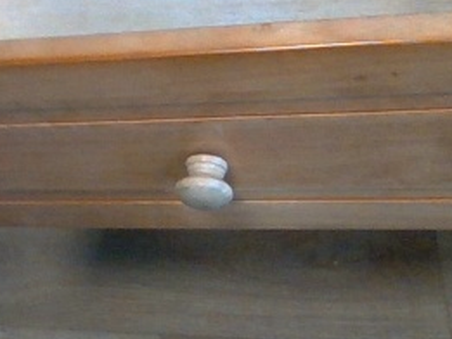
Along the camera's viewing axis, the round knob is 28.7 cm out.
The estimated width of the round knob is 2.0 cm.
